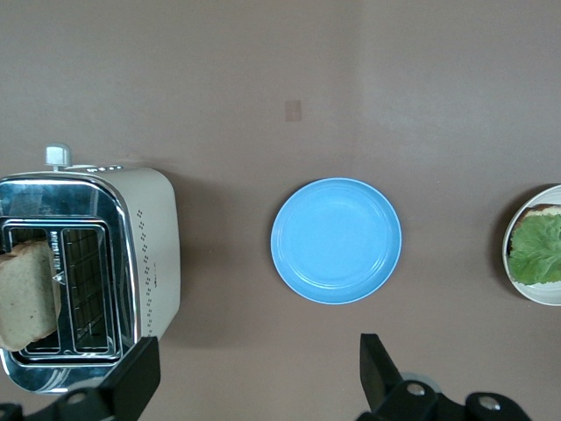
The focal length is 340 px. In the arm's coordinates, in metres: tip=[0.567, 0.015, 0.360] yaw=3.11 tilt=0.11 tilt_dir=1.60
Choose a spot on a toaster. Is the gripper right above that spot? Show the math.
Toaster: at (106, 219)
Where the gripper would land: (275, 207)
Error right in the image ~ -0.167 m
Error up in the image ~ 0.025 m, after correcting for the viewing angle (in raw pixels, the point is below the landing spot)
Image right, in the arm's axes = (cos(yaw), sin(yaw)) = (cos(3.11), sin(3.11)) = (-1.000, 0.032)
Image up, in the arm's axes = (-sin(yaw), cos(yaw)) = (-0.032, -1.000)
Move = error right * image right + error up * image up = -0.167 * (-1.000, 0.032) + 0.025 * (-0.032, -1.000) = (0.166, -0.030) m
Goal = tip + move = (0.567, 0.015) + (0.166, -0.030) = (0.733, -0.015) m
Length of the move = sqrt(0.166**2 + (-0.030)**2) = 0.169 m
Lined up (within 0.02 m)? 0.169 >= 0.02, so no
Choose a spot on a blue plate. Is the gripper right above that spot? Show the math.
Blue plate: at (336, 237)
Where the gripper would land: (275, 207)
Error right in the image ~ 0.095 m
Error up in the image ~ -0.047 m
Image right, in the arm's axes = (cos(yaw), sin(yaw)) = (cos(3.11), sin(3.11)) = (-1.000, 0.032)
Image up, in the arm's axes = (-sin(yaw), cos(yaw)) = (-0.032, -1.000)
Move = error right * image right + error up * image up = 0.095 * (-1.000, 0.032) + (-0.047) * (-0.032, -1.000) = (-0.093, 0.050) m
Goal = tip + move = (0.567, 0.015) + (-0.093, 0.050) = (0.474, 0.065) m
Length of the move = sqrt((-0.093)**2 + 0.050**2) = 0.106 m
Lined up (within 0.02 m)? 0.106 >= 0.02, so no
